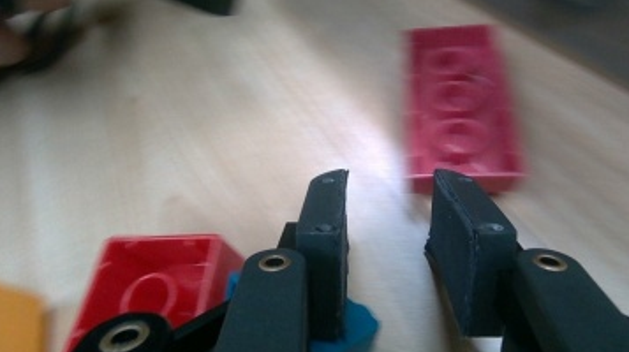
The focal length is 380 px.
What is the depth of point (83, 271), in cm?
12.2
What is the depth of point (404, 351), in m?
0.10
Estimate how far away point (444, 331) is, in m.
0.10
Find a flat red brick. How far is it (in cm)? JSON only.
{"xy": [462, 101], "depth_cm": 12.8}
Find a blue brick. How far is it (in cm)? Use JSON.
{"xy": [347, 338], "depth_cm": 7.4}
